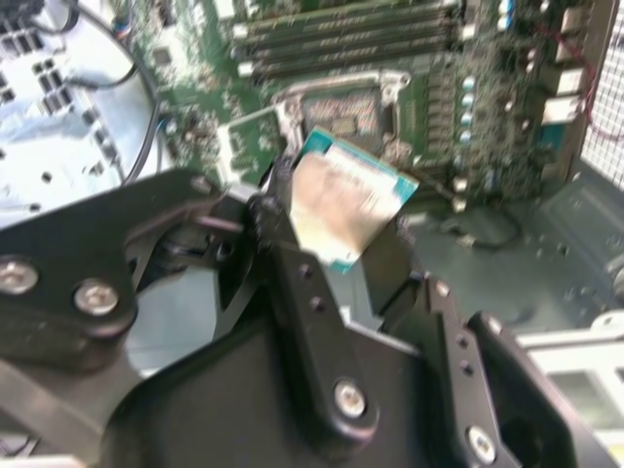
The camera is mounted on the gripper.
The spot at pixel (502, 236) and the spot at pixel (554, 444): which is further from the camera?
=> That would be the spot at pixel (502, 236).
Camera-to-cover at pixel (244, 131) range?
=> Its depth is about 30.5 cm.
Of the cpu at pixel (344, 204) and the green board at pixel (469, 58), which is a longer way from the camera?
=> I'd go with the green board.
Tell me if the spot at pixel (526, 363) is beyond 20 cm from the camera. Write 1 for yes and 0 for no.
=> 0
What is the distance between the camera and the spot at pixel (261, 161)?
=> The camera is 32.0 cm from the spot at pixel (261, 161).
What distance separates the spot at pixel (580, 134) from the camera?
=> It's roughly 26.7 cm from the lens.
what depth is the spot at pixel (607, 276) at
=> Estimated at 22.0 cm.
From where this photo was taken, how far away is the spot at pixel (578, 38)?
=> 24.7 cm, roughly.
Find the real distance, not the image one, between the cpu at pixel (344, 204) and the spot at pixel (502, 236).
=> It's about 21.4 cm.
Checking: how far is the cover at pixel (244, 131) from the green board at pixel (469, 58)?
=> I get 17.3 cm.
